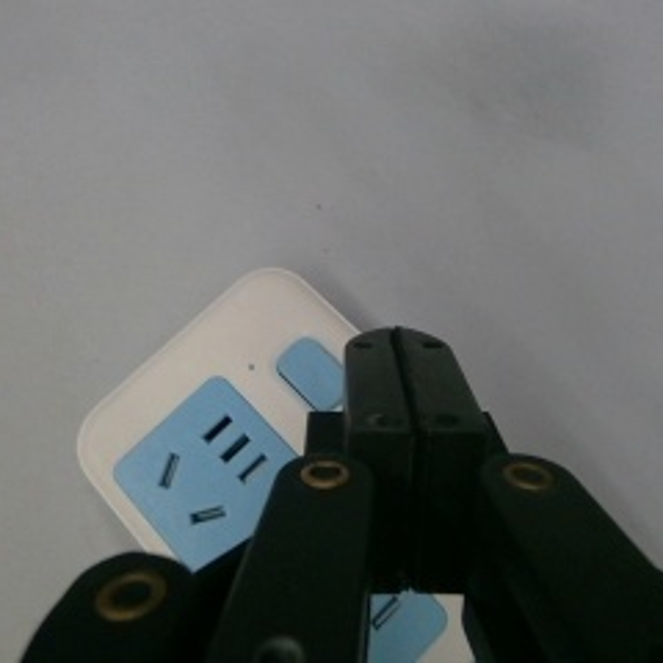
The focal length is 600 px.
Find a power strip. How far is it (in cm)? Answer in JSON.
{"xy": [191, 435], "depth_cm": 13.9}
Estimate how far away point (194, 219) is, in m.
0.191
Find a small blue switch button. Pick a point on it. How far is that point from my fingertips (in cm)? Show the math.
Where the fingertips would meet: at (377, 377), depth: about 11.2 cm
Small blue switch button: at (308, 366), depth: about 14.1 cm
Ahead = object depth - fingertip depth = 14.1 - 11.2 = 2.9 cm
Right of the fingertips: about -1.4 cm
Down from the fingertips: about -0.1 cm
Total distance = sqrt(ahead^2 + right^2 + down^2) = sqrt(2.9^2 + (-1.4)^2 + (-0.1)^2) = 3.2 cm
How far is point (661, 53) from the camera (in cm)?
19.6
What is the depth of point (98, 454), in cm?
13.9
